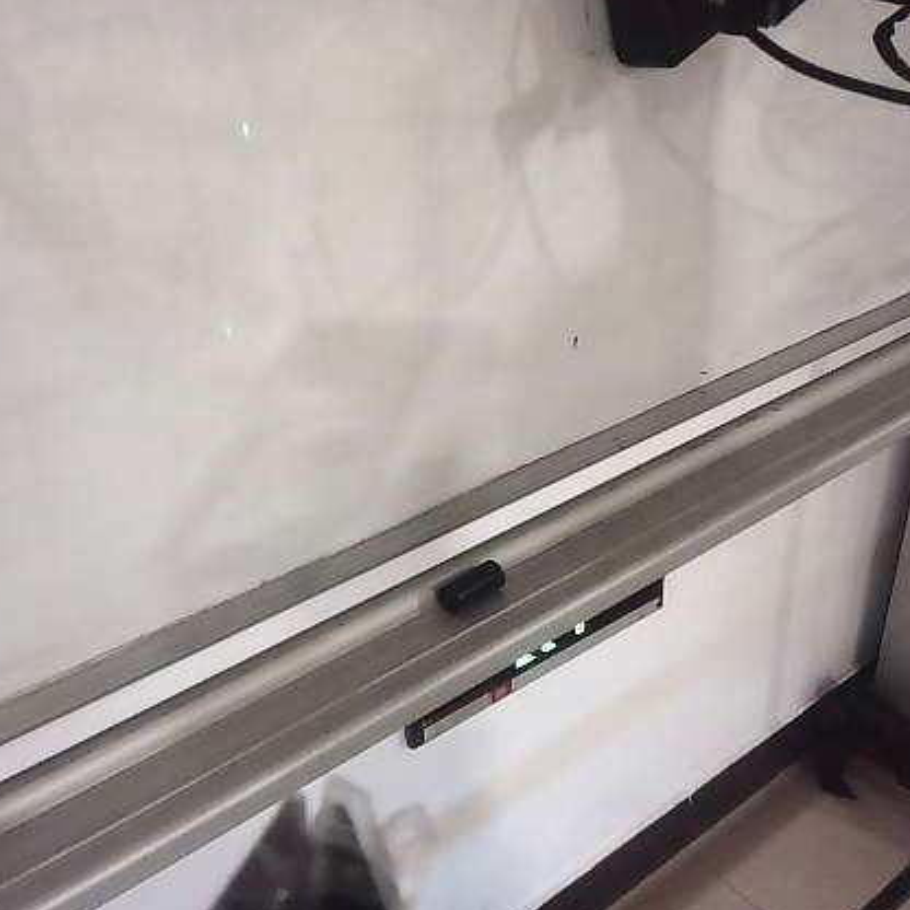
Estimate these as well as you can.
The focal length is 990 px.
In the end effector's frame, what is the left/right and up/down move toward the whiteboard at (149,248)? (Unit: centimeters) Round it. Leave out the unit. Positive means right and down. [-8, 3]
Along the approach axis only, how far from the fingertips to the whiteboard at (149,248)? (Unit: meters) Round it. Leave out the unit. 0.26
